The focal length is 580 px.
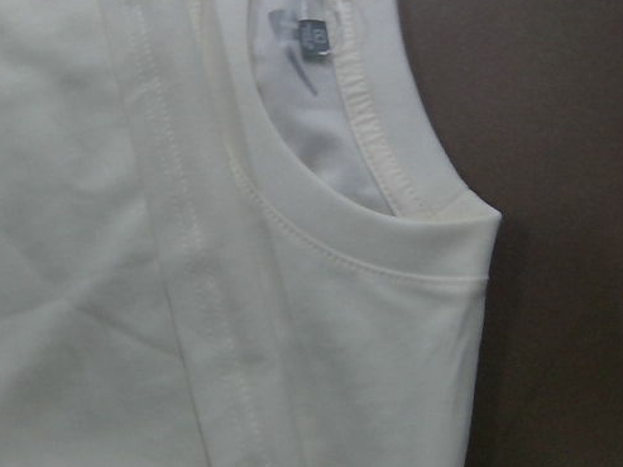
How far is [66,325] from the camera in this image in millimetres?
230

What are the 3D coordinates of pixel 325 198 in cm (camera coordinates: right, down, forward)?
(0.5, -1.3, 22.0)

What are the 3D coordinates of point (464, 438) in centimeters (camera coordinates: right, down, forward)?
(5.3, 7.0, 20.6)

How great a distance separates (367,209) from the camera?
0.711ft

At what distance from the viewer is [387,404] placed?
0.210m

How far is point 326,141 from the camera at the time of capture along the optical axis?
0.222 meters

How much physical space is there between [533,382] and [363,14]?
149 millimetres

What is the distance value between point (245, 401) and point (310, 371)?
0.087 feet

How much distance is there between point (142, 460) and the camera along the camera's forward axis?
220mm

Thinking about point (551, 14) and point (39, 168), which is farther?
point (39, 168)

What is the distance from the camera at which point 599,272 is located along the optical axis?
206mm

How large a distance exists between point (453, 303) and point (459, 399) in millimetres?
33

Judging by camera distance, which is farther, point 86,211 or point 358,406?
point 86,211

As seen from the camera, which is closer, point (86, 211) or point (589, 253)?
point (589, 253)

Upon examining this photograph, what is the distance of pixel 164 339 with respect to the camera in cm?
22.3

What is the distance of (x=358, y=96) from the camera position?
22.3 centimetres

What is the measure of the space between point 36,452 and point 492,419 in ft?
0.558

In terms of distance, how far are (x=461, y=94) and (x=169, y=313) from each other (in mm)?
138

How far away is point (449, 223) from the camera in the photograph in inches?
8.35

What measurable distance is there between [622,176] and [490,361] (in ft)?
0.263

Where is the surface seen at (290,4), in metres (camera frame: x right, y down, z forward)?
(-0.008, -0.091, 0.227)
